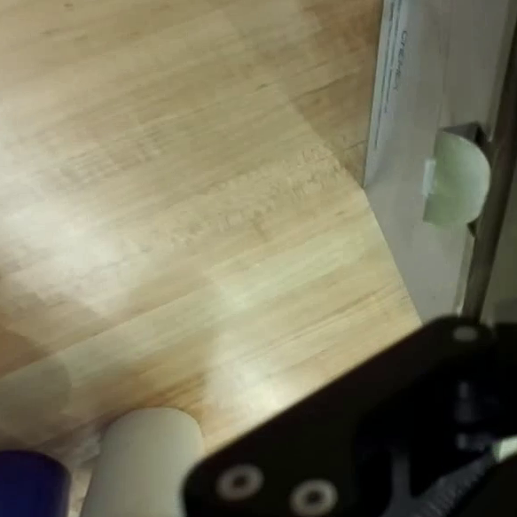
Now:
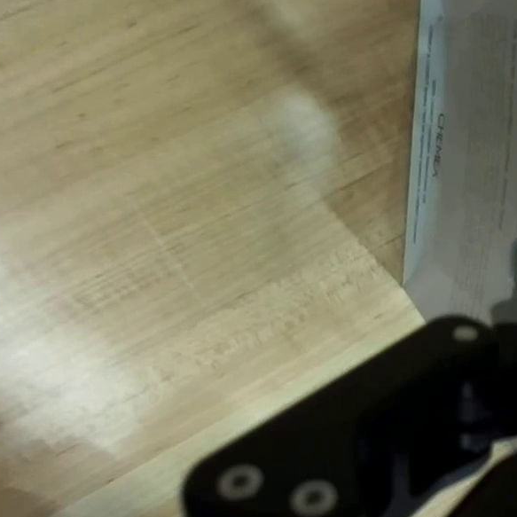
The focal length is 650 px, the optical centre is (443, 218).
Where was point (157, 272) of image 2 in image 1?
[137, 156]
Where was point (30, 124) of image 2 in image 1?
[20, 10]
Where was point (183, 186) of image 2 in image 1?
[161, 79]
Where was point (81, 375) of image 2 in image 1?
[69, 241]
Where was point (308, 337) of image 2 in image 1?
[274, 226]
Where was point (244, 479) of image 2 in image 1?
on the gripper
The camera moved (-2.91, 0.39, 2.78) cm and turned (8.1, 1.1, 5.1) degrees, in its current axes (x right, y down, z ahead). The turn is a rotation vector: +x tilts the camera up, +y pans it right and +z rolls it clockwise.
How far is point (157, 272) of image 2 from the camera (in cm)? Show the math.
In image 1: (137, 156)
Lens distortion: small
With the camera's turn undone = (137, 156) rotated by (-8.1, -1.1, -5.1) degrees = (122, 276)
Disparity in x = 122 - 157 = -35 px
Pixels from centre = 122 - 443 = -321 px
Depth = (focal length * move right - pixels from centre * move ahead) / disparity = (650 * (-2.91) - (-321) * 2.78) / (-35) = (-1891.5 - (-892.38)) / (-35) = -999.12 / (-35) = 28.5 cm
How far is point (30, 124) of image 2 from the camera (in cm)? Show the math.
In image 1: (20, 10)
Lens distortion: small
With the camera's turn undone = (20, 10) rotated by (-8.1, -1.1, -5.1) degrees = (3, 143)
Disparity in x = 3 - 30 = -27 px
Pixels from centre = 3 - 443 = -440 px
Depth = (focal length * move right - pixels from centre * move ahead) / disparity = (650 * (-2.91) - (-440) * 2.78) / (-27) = (-1891.5 - (-1223.2)) / (-27) = -668.3 / (-27) = 24.8 cm
